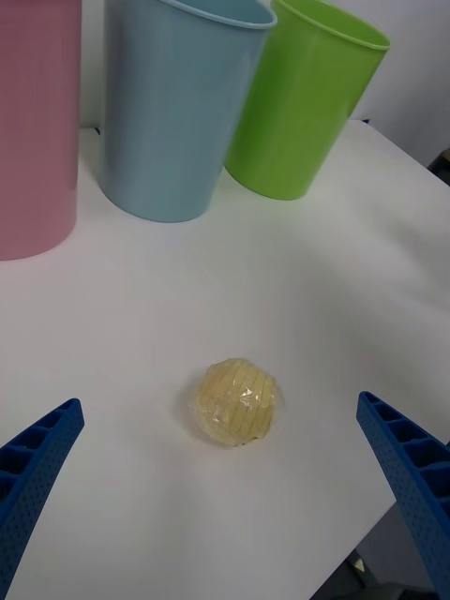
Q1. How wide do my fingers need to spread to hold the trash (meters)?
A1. approx. 0.066 m

